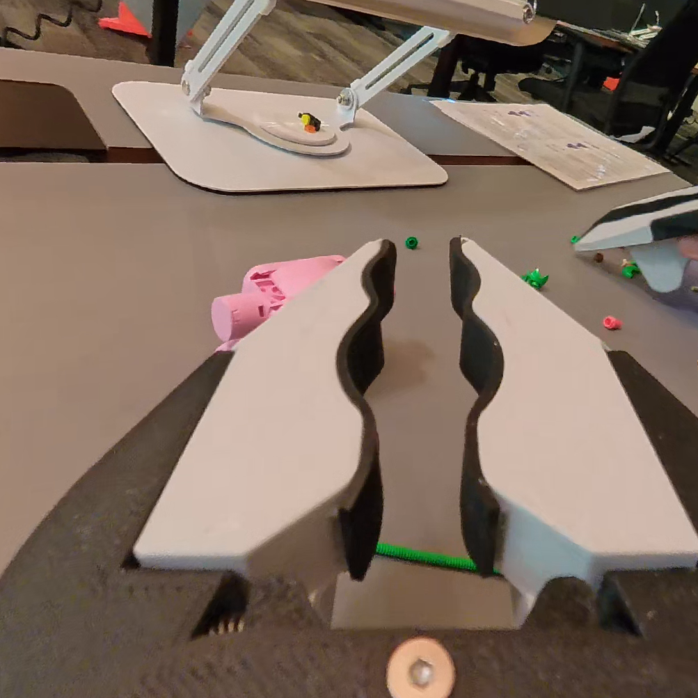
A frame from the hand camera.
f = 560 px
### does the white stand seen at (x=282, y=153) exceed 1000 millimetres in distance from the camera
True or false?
False.

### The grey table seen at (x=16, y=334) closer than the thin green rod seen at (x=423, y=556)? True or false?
False.

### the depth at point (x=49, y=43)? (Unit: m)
2.319 metres.

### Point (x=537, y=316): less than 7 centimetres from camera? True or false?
False.

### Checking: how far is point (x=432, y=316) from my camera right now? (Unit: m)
0.302 metres.

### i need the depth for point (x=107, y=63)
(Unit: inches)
18.1 inches.

